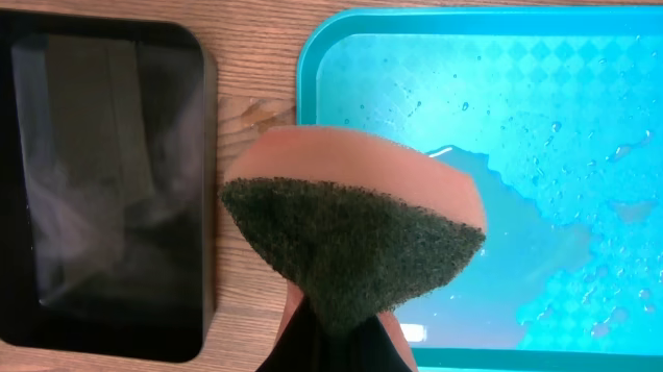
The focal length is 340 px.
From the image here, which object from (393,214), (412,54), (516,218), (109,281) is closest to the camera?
(393,214)

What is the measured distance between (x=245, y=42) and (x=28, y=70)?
184mm

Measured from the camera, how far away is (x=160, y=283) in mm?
315

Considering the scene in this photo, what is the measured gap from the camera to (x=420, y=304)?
30.5 cm

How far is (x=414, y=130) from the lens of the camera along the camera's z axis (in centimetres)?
27.4

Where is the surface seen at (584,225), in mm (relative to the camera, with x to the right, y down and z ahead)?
(213, 33, 281)

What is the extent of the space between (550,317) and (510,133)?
0.17 meters

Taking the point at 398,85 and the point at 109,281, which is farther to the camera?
the point at 109,281

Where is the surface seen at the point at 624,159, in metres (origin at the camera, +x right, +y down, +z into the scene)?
(0.236, -0.021, 0.268)

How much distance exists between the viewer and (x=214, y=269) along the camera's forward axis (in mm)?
305

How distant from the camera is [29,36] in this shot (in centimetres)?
27.3

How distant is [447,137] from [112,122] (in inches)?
11.04

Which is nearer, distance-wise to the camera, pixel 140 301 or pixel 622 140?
pixel 622 140

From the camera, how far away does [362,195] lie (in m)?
0.06

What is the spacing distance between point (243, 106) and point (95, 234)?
18.3cm

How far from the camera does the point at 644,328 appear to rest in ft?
0.97

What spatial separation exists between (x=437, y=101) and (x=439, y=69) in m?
0.03

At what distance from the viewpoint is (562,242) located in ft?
0.94

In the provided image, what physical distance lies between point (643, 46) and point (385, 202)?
1.028 ft

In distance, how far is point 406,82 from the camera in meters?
0.27

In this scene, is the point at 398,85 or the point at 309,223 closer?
the point at 309,223

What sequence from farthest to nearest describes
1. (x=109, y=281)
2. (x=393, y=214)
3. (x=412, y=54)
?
(x=109, y=281)
(x=412, y=54)
(x=393, y=214)

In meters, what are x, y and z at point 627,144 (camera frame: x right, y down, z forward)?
(0.236, -0.033, 0.265)
